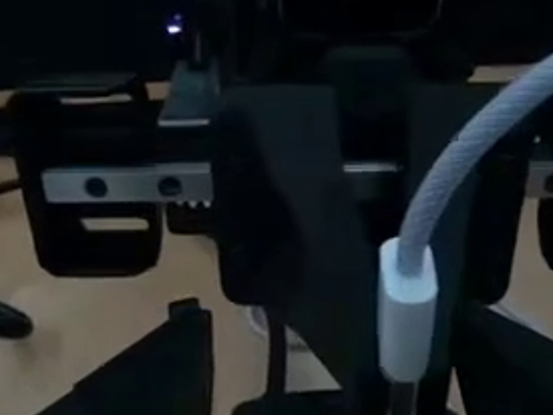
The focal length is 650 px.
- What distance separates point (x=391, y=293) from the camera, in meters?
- 0.092 m
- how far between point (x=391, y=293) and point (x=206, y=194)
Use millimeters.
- 96 mm
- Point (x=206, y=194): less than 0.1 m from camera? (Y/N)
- N
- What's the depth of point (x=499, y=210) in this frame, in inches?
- 5.4 in
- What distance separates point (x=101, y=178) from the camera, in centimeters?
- 17.5 cm
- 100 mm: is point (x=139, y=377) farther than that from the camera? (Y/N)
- N
